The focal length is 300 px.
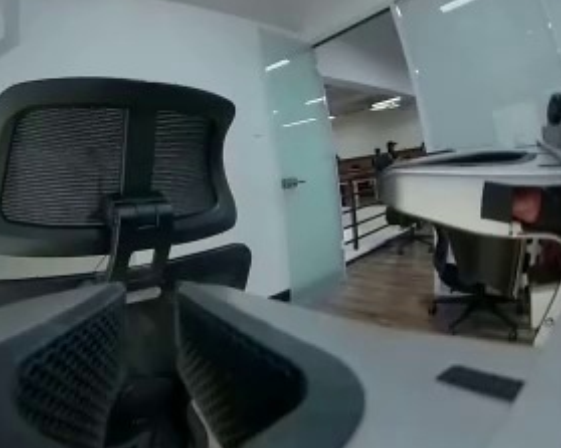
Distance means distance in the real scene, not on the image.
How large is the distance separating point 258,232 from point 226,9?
1957 millimetres

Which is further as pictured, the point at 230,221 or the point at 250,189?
the point at 250,189

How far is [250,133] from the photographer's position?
2.394 metres

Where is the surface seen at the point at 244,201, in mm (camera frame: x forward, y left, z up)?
(2329, 263, 161)

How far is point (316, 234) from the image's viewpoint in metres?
2.971

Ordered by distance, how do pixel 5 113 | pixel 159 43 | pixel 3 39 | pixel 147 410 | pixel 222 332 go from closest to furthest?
pixel 222 332, pixel 5 113, pixel 147 410, pixel 3 39, pixel 159 43

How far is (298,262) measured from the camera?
2.796 metres

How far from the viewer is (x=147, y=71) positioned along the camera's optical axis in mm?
1706

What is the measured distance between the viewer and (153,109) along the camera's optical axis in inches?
10.03

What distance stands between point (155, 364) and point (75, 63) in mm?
1747

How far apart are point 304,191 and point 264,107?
83.0cm

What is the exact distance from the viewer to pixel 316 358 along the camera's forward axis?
2.60 inches

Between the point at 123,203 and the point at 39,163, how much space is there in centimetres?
9.5

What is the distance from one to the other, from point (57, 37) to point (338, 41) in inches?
120.02

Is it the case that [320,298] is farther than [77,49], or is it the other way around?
[320,298]

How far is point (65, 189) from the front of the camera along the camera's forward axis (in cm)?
24.2

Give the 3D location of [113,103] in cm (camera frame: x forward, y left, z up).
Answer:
(22.4, 14.2, 10.4)

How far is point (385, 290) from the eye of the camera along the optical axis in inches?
121.48

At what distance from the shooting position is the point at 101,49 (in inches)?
57.19

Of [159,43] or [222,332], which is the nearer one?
[222,332]

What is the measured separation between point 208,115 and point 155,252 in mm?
160

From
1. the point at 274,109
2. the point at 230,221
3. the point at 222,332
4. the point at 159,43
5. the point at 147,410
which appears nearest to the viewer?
the point at 222,332

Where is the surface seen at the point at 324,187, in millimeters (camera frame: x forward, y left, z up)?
(3076, -424, 335)
